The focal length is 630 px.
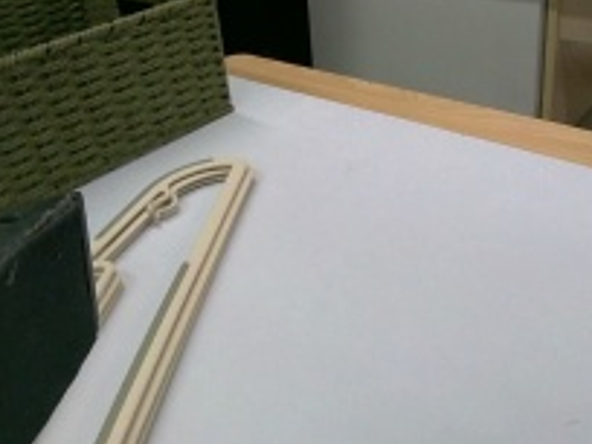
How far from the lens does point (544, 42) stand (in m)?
1.463

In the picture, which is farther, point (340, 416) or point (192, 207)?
point (192, 207)

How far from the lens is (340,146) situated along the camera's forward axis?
20.97 inches

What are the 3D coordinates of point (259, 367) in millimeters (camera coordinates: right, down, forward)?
(-18, 76, 342)

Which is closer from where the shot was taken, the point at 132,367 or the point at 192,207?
the point at 132,367

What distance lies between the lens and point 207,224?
0.444 m

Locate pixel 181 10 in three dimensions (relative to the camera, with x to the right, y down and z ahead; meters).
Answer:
(-0.099, -0.184, 0.542)

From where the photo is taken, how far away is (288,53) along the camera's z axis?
5.375 ft

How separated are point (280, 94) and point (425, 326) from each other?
35.8 centimetres

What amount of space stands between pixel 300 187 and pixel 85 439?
236mm

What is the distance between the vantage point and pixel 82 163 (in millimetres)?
526

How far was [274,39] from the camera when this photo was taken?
158.0 cm

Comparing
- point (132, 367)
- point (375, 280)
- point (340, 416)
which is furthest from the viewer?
point (375, 280)

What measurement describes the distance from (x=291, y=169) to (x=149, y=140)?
0.140 meters

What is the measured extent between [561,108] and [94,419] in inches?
61.02

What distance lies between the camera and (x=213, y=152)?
55.3cm

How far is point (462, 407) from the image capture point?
30.0 cm

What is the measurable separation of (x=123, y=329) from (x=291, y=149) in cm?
22.2

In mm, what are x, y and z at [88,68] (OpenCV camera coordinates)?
(-163, -122, 501)

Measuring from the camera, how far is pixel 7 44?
0.694 metres

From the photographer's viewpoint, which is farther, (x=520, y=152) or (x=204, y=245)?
(x=520, y=152)

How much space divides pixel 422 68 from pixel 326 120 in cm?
124.2

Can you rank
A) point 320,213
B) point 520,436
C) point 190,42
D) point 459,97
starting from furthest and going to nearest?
point 459,97
point 190,42
point 320,213
point 520,436
